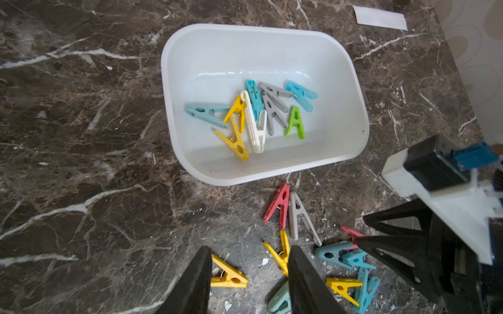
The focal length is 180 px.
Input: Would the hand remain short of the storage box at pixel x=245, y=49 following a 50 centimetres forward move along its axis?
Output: No.
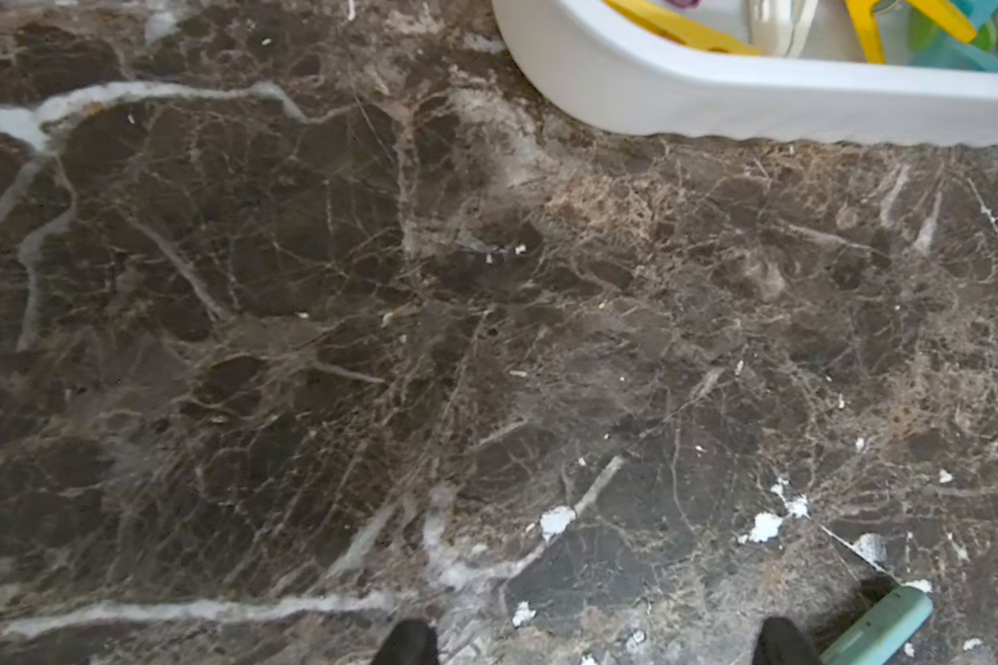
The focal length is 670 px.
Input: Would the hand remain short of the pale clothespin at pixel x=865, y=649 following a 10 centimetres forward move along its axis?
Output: No.
